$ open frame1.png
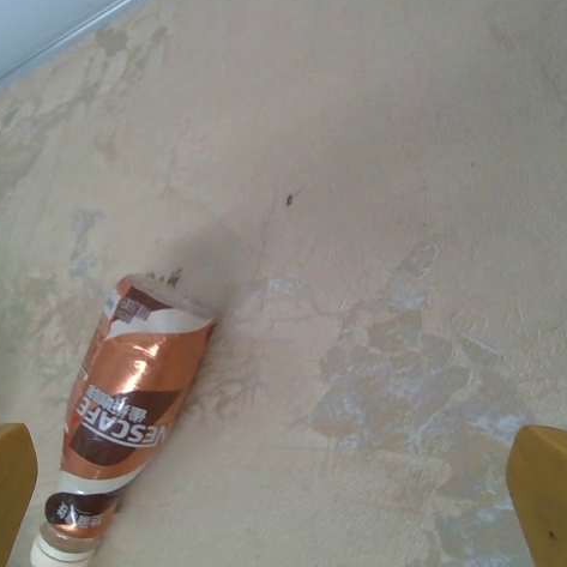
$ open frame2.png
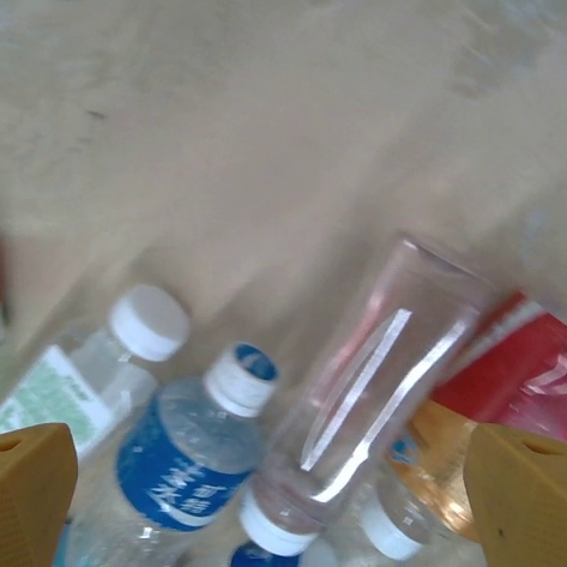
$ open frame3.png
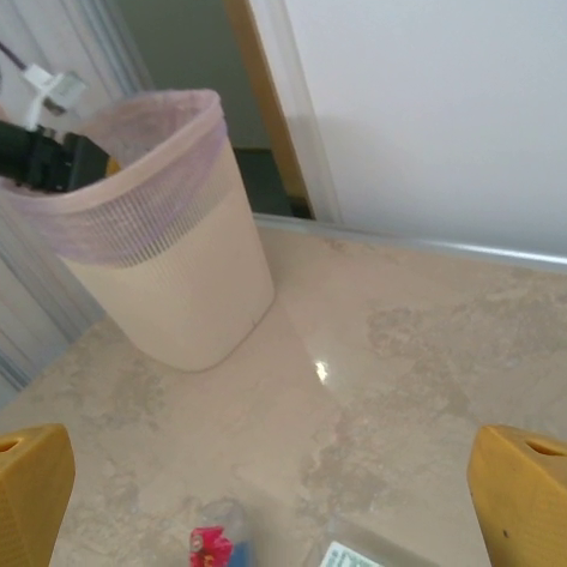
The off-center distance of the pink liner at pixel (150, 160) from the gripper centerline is 121 mm left.
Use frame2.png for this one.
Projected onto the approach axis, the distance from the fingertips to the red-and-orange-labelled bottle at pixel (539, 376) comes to 62 mm.
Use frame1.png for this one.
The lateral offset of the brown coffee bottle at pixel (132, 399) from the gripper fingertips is 68 mm left.
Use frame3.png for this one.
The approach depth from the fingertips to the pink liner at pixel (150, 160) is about 399 mm.
